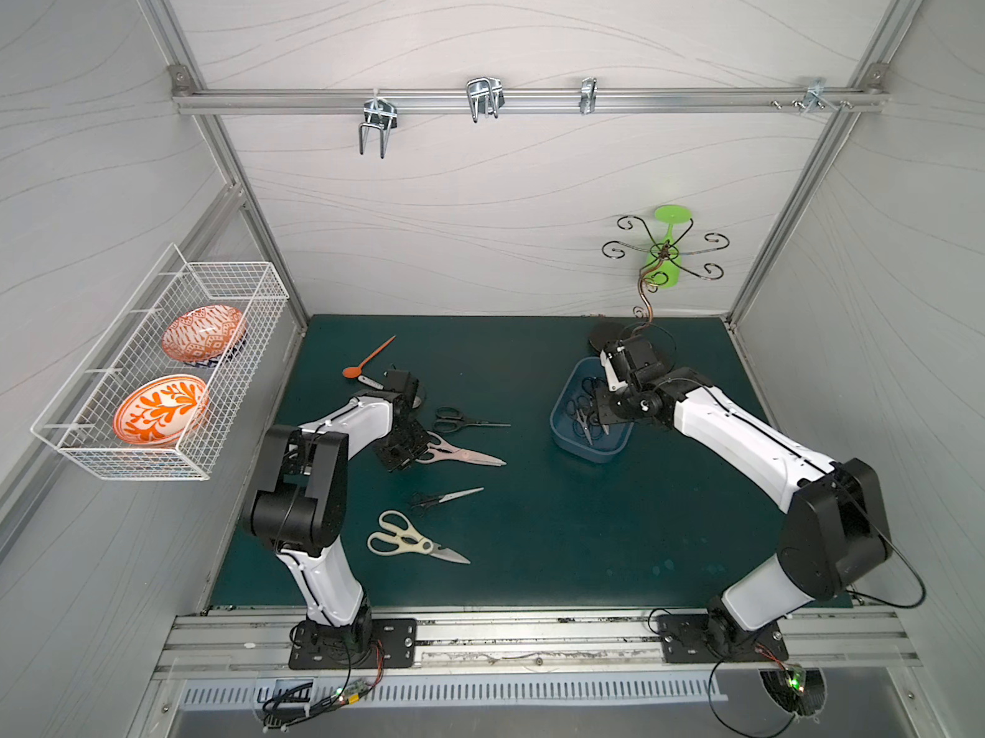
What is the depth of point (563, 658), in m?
0.74
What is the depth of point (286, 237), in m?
1.07
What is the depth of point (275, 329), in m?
0.77
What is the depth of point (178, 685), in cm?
71.8
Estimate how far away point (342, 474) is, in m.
0.52
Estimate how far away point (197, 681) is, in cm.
72.4
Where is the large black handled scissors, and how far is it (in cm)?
(448, 420), 103.0 cm
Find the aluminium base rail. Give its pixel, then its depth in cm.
(197, 643), 76.3 cm
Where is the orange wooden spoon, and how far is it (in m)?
(356, 372), 1.117 m
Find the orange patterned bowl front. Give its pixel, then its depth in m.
(162, 410), 0.646 m
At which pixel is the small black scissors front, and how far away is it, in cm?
(420, 503), 90.5 cm
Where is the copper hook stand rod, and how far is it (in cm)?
(658, 270), 95.3 cm
